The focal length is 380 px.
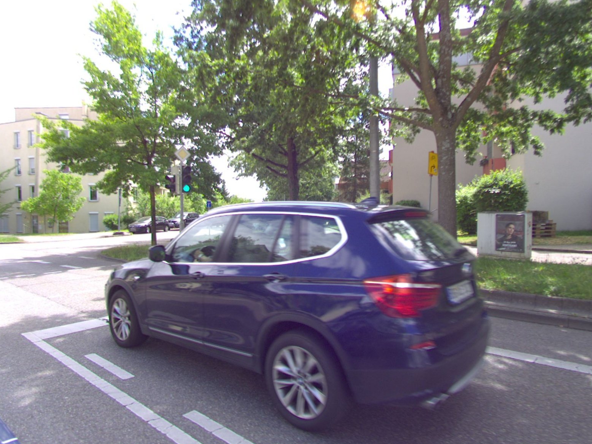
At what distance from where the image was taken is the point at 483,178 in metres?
26.2

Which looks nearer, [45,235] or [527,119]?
[527,119]

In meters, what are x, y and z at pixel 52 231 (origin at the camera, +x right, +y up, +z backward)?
(-22.26, -0.84, -33.80)

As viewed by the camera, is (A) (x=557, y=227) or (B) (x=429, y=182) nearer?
(A) (x=557, y=227)

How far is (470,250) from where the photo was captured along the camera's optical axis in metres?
2.15

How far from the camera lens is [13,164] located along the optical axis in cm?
4078

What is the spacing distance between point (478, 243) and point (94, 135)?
666 inches

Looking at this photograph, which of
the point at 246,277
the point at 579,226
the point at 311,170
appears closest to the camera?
the point at 246,277

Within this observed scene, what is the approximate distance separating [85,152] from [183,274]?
7132 mm

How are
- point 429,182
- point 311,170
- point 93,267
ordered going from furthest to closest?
1. point 311,170
2. point 429,182
3. point 93,267

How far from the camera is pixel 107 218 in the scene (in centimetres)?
3919

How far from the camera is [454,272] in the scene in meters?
3.31

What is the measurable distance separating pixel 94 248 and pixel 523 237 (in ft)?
73.9

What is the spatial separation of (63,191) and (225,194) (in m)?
24.5

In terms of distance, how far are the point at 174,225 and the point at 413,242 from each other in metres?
37.1

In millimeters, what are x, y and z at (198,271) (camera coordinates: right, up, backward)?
(-2921, -1444, -11229)

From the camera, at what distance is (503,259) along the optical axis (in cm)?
209

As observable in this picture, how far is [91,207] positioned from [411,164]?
111ft

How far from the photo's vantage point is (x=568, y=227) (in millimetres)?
17569

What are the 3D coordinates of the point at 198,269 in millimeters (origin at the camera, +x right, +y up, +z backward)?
(-3078, -1438, -11804)

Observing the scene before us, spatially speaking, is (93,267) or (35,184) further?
(35,184)

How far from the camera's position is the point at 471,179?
26.4 meters

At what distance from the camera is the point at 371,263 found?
3497mm
